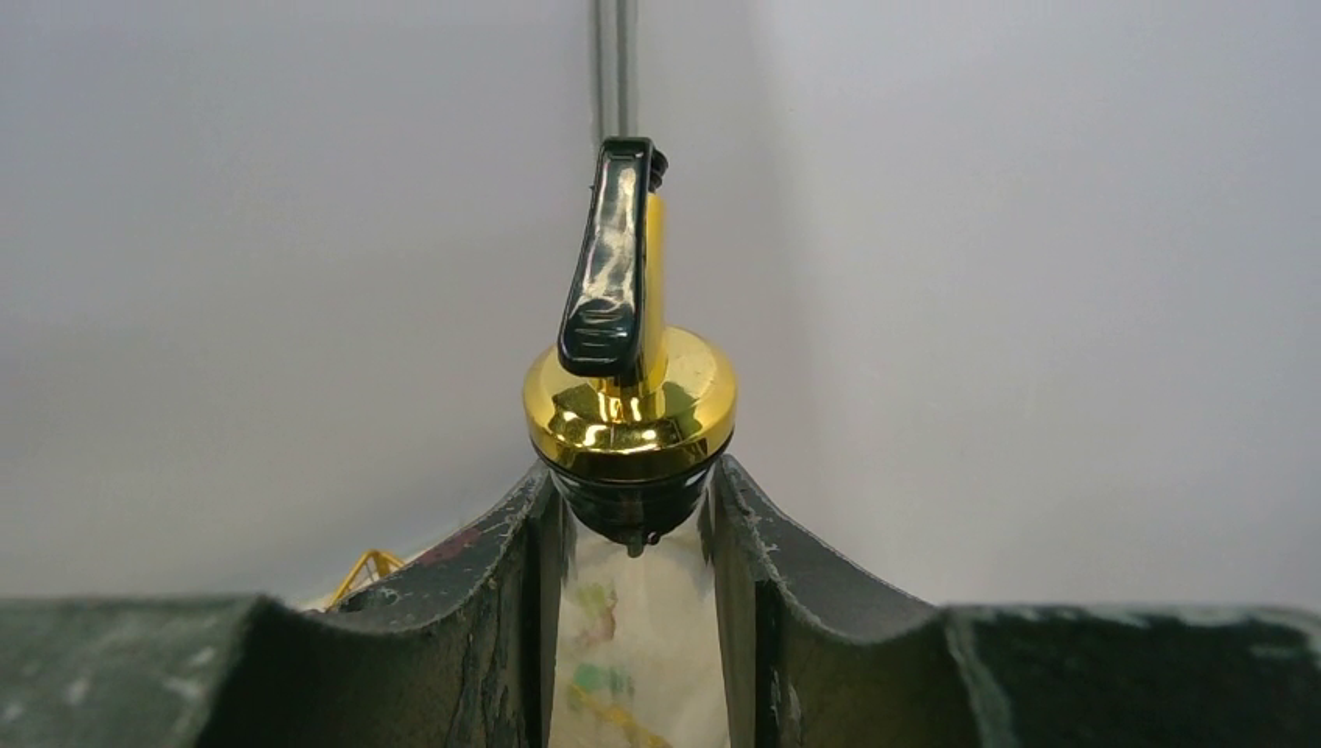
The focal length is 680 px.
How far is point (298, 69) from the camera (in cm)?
46.1
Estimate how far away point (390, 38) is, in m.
0.49
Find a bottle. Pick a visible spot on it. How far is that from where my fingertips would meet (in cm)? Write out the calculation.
Where the fingertips would meet: pixel (643, 471), depth ≈ 14.9 cm
Bottle: pixel (653, 655), depth ≈ 54.3 cm
Ahead = object depth − fingertip depth = 54.3 − 14.9 = 39.4 cm
Right of the fingertips ≈ -0.2 cm
Down from the fingertips ≈ 20.3 cm
Total distance = √(ahead² + right² + down²) = √(39.4² + (-0.2)² + 20.3²) = 44.3 cm
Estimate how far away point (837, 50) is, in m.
0.44
